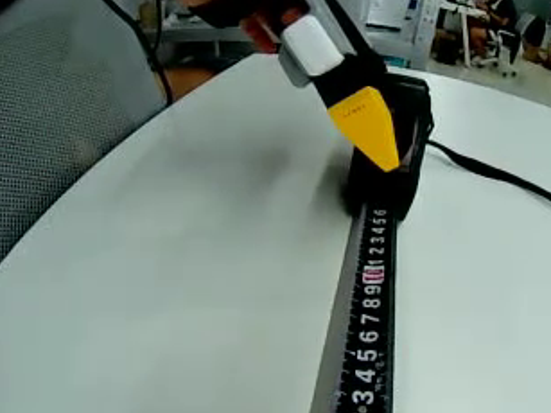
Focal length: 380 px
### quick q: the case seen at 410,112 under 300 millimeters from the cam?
Yep

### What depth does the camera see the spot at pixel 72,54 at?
31.3 centimeters

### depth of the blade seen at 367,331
14.7 centimeters

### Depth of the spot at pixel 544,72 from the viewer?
422.1 centimeters

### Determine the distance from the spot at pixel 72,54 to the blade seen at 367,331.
35.7 centimeters

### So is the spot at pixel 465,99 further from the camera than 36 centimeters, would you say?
Yep

